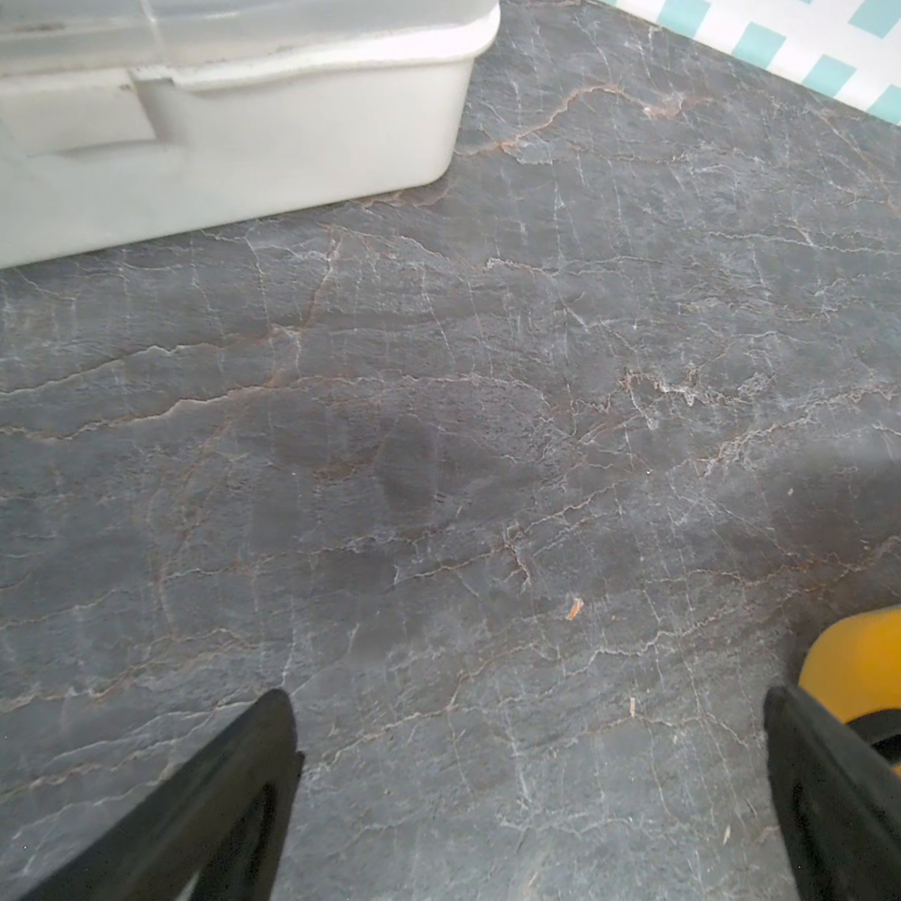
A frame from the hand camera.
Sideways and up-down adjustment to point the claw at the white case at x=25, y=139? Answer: left 5.0 in, then up 3.7 in
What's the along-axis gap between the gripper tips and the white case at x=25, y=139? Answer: 3.3 in
